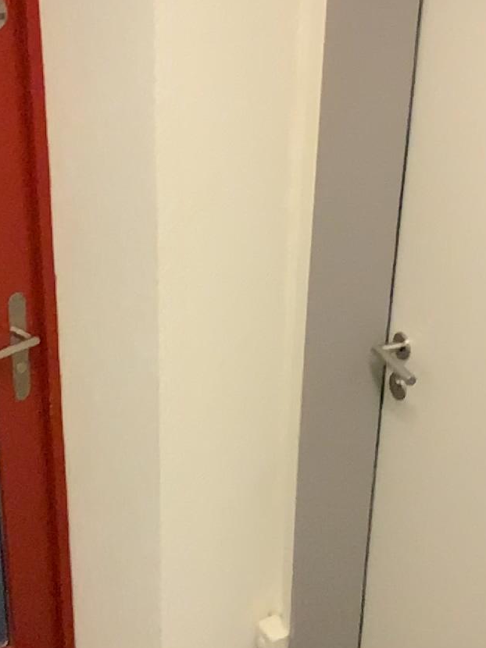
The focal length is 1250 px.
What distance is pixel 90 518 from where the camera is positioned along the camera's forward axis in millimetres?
2469

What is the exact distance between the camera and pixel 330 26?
2.03m

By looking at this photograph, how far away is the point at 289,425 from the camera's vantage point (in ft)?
8.07

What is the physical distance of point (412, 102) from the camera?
6.92 feet

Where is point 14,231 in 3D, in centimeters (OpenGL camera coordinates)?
(-42, 17, -228)

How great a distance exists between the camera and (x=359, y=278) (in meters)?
2.25

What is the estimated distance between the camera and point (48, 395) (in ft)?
7.84

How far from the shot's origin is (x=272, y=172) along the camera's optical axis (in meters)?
2.22

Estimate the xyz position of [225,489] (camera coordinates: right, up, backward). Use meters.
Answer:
(-0.04, -0.33, -2.49)

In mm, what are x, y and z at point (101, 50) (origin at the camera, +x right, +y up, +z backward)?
(-226, 438, -1994)

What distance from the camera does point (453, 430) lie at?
2.17 m

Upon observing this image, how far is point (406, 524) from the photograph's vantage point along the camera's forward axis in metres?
2.39
